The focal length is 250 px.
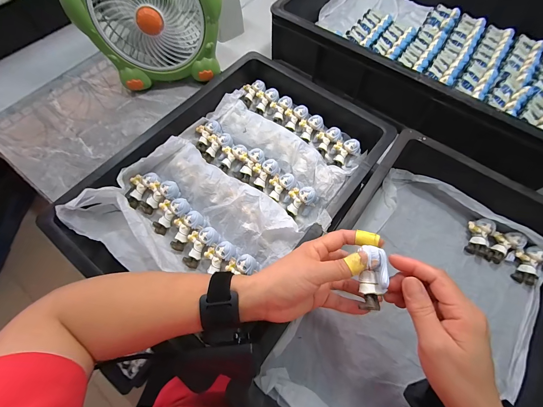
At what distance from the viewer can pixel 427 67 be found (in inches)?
20.40

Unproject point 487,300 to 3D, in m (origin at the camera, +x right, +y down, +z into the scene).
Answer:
(0.317, 0.142, 0.369)

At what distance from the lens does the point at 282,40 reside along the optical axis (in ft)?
1.763

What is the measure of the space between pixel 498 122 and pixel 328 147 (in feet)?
0.832

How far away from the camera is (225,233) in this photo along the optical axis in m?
0.383

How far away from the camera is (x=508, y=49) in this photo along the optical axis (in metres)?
0.536

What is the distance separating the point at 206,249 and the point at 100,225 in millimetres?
165

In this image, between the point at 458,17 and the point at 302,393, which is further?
the point at 458,17

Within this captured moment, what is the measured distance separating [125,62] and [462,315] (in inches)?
25.42

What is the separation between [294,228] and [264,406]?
0.212 m

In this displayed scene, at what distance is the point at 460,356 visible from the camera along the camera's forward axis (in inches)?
7.67

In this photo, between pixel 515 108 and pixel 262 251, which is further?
pixel 515 108

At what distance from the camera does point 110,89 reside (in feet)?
1.923

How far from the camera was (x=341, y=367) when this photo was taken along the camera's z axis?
338 millimetres

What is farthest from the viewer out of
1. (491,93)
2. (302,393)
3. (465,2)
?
(465,2)

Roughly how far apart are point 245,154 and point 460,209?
0.383m

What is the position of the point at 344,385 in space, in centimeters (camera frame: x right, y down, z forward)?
(9.5, 23.8, 32.9)

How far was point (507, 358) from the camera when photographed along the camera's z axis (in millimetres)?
337

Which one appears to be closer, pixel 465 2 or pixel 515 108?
pixel 515 108

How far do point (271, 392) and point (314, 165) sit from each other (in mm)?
323

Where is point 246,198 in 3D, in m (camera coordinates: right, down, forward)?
(-0.038, -0.008, 0.381)

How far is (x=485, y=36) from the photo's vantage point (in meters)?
0.552

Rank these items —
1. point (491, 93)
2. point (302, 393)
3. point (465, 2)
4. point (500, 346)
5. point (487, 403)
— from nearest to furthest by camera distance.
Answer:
point (487, 403) → point (302, 393) → point (500, 346) → point (491, 93) → point (465, 2)
